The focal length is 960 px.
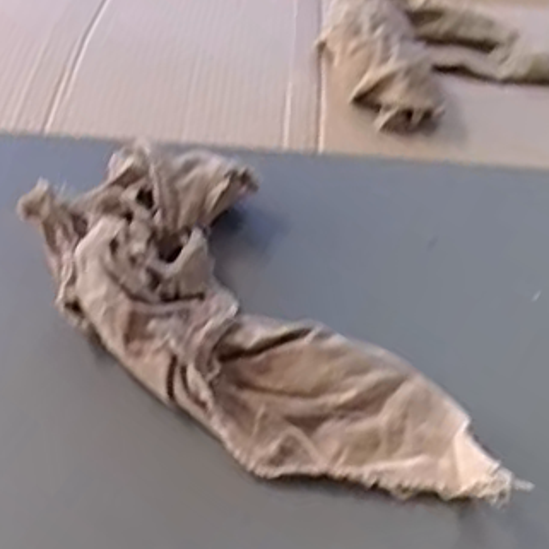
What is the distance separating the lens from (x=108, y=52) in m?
0.76

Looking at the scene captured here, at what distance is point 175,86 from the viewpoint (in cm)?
72.6

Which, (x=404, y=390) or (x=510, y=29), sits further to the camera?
(x=510, y=29)

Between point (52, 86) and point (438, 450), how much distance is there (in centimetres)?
40.5

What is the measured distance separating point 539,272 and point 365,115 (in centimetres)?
18.9

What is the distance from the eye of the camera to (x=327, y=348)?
1.674 feet

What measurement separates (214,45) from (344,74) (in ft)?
0.40

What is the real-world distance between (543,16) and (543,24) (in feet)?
0.07

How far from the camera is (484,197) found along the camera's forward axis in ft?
2.42

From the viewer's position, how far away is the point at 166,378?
498mm

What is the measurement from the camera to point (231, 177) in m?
0.58

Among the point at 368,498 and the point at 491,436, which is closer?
the point at 368,498

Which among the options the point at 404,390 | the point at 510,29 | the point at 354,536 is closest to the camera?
the point at 354,536

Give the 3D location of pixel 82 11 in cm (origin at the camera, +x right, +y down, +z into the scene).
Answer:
(-15.8, -21.6, 80.7)

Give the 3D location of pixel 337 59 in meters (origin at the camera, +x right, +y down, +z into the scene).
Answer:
(0.046, -0.156, 0.713)

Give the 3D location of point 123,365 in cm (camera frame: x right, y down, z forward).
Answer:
(-8.0, 4.8, 50.6)

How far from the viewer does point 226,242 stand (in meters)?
0.59

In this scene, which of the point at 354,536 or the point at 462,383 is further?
the point at 462,383

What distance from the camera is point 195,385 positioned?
0.49 meters

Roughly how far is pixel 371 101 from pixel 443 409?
274 millimetres

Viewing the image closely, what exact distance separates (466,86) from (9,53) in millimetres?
348

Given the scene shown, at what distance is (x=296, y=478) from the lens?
477 millimetres

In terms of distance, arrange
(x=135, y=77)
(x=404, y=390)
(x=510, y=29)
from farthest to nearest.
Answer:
(x=510, y=29) → (x=135, y=77) → (x=404, y=390)
